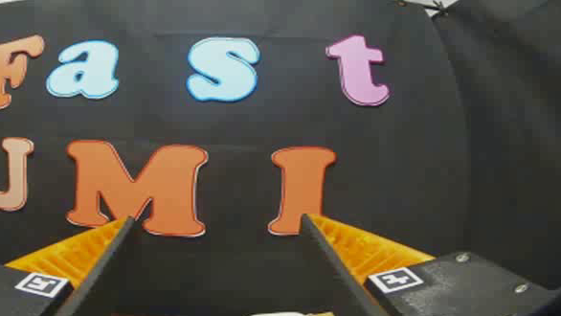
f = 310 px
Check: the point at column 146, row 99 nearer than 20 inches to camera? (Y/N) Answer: N
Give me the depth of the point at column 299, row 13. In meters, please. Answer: 0.72 meters
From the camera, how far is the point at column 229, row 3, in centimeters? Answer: 68 centimeters
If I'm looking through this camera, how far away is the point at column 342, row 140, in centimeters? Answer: 70 centimeters
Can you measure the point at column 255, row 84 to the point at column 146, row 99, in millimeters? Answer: 247 millimeters
